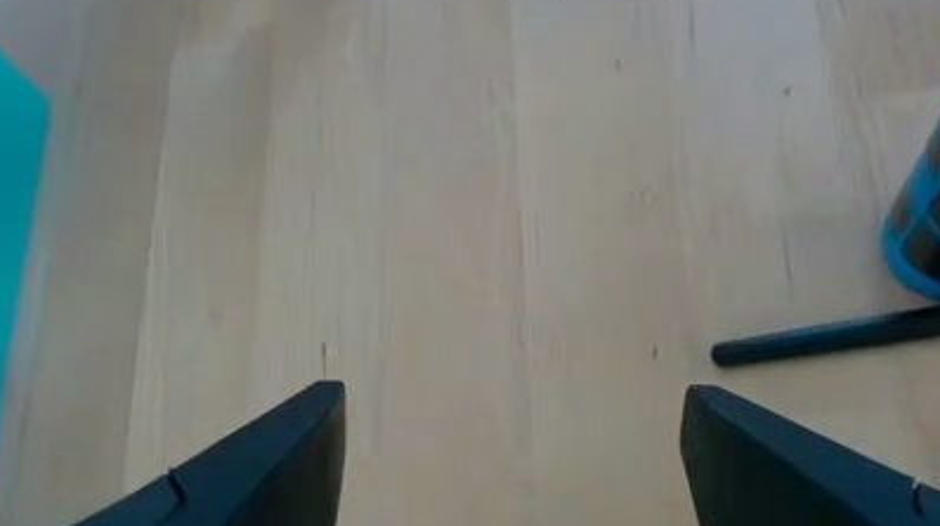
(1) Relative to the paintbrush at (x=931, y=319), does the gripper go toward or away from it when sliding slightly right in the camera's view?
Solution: toward
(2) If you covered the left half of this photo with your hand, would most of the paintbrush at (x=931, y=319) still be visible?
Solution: yes
